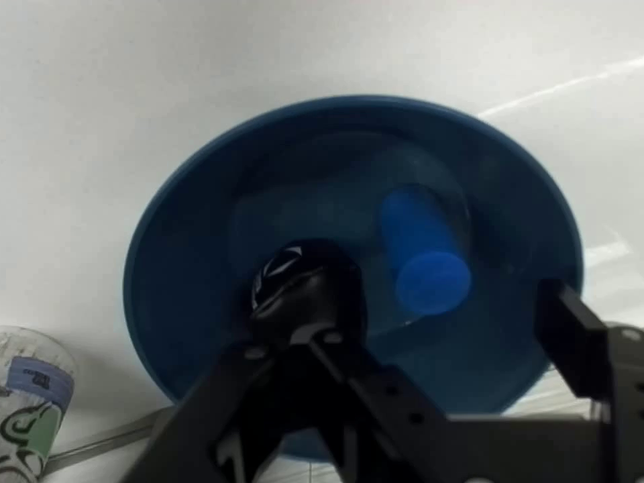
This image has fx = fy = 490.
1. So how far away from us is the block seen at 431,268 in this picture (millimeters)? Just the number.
189
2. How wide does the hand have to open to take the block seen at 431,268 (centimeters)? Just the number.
2.8
